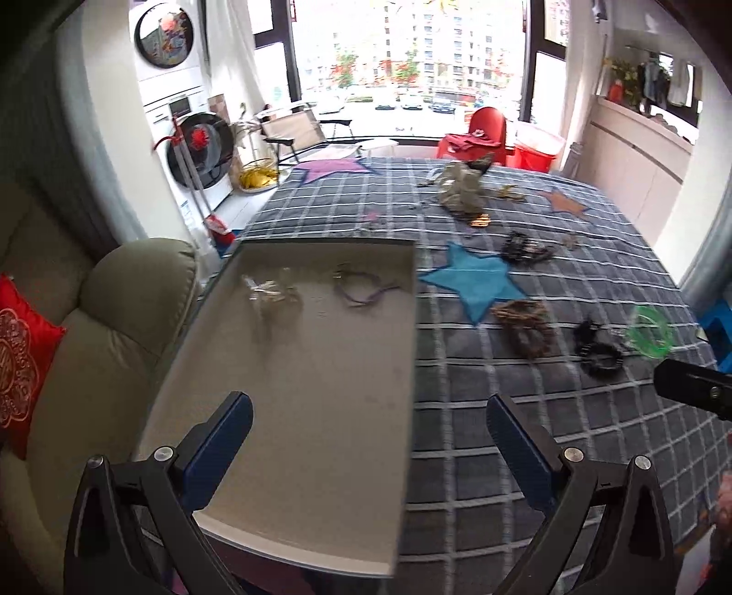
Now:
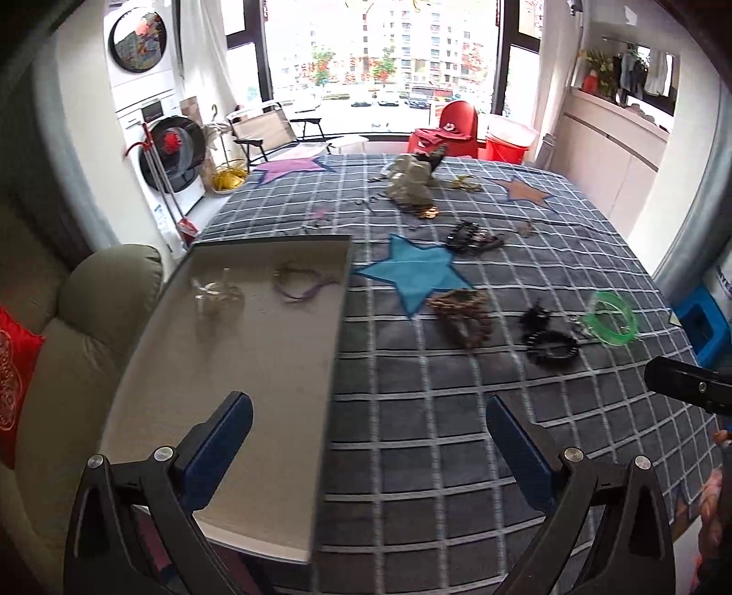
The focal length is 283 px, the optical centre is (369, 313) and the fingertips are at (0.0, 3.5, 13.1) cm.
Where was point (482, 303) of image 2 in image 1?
[541, 314]
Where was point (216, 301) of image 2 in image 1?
[270, 302]
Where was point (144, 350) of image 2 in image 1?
[189, 351]
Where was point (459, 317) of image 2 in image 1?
[520, 328]
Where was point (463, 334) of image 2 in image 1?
[525, 345]
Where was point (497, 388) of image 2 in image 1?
[555, 397]
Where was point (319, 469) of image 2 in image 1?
[404, 479]
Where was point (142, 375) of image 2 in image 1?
[185, 377]
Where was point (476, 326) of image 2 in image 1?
[537, 336]
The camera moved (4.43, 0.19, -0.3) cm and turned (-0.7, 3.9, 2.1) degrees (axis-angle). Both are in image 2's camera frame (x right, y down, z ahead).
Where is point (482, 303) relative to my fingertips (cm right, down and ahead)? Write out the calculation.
Match in image 1: (541, 314)
Lens distortion: too large to triangulate
Estimated depth ≈ 25.1 cm
Right of the camera ≈ 10.6 cm
Down from the camera ≈ -0.9 cm
Offset = (right, down, depth) - fingertips = (10.6, -0.9, 25.1) - (0.0, 3.5, 13.1) = (10.6, -4.4, 12.0) cm
Would closing now pinch that exact spot? no
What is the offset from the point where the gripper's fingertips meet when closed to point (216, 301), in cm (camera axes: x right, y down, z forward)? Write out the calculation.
Match in image 1: (270, 302)
Lens distortion: too large to triangulate
Estimated depth ≈ 25.2 cm
Right of the camera ≈ -15.2 cm
Down from the camera ≈ -1.2 cm
Offset = (right, down, depth) - fingertips = (-15.2, -1.2, 25.2) - (0.0, 3.5, 13.1) = (-15.2, -4.7, 12.1) cm
Would closing now pinch that exact spot? no
